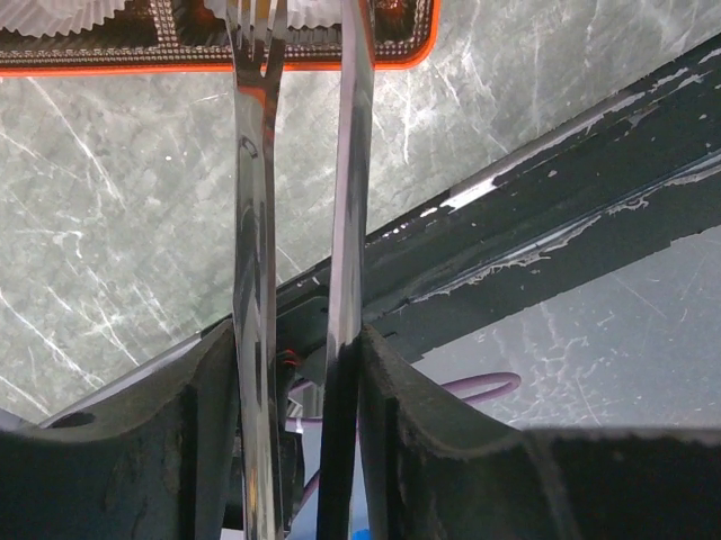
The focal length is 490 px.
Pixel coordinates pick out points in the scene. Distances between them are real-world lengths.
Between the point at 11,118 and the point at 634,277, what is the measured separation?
1.336 ft

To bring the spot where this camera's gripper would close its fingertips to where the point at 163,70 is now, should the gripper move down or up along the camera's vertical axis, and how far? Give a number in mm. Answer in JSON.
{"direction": "up", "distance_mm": 102}

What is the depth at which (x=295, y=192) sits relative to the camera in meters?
0.299

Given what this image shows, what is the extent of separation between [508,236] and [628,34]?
12.7 centimetres

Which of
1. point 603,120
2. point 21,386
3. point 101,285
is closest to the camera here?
point 603,120

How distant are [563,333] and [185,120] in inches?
12.33

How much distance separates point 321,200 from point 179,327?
0.168 meters

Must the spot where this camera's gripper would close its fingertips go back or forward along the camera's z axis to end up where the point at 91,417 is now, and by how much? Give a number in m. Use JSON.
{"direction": "back", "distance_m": 0.075}

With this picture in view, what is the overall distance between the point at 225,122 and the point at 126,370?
26.3cm

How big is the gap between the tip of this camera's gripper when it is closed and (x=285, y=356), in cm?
25.2

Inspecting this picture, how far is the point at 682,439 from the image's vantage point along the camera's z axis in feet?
0.115

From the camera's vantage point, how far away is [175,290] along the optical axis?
35.2 cm

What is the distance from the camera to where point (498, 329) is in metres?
0.383

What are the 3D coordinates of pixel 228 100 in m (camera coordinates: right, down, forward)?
(-0.072, -0.092, 0.258)

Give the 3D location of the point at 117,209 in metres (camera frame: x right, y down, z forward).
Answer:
(-0.157, -0.039, 0.302)

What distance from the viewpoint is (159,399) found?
0.083 metres

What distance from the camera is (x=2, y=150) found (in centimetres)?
27.0

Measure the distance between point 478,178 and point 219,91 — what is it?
15.7 centimetres

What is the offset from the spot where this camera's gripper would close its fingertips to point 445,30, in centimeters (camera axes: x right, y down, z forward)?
(6.0, -13.5, 9.2)

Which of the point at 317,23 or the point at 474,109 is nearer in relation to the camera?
the point at 317,23

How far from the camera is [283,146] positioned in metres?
0.277

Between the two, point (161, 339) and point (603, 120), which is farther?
point (161, 339)

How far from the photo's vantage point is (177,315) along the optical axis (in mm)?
369

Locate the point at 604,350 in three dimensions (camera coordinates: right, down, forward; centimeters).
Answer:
(19.4, 6.5, 40.6)

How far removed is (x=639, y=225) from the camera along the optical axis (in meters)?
0.320

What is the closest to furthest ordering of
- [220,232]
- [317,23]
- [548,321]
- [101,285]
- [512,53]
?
[317,23] → [512,53] → [220,232] → [101,285] → [548,321]

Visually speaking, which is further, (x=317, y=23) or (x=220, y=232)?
(x=220, y=232)
